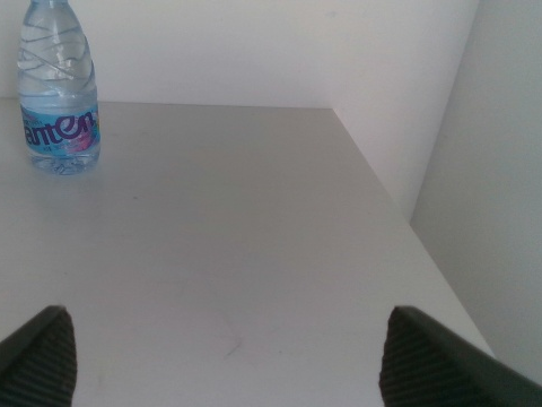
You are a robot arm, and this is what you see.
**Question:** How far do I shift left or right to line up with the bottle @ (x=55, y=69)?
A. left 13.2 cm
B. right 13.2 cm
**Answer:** A

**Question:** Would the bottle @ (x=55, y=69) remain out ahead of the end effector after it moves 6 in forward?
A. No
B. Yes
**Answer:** B

